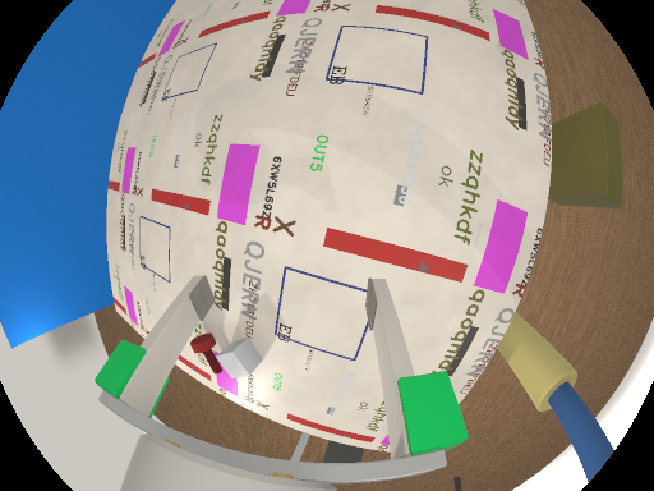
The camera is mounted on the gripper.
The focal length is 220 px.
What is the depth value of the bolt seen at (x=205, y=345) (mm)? 249 millimeters
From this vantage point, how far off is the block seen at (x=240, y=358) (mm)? 230 millimeters
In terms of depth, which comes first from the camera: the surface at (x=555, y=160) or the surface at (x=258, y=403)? The surface at (x=258, y=403)
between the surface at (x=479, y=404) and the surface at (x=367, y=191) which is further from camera The surface at (x=479, y=404)
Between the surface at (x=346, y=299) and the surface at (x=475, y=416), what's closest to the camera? The surface at (x=346, y=299)
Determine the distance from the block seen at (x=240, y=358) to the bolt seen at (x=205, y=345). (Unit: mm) 66 millimeters
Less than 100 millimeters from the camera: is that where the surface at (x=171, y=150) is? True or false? False
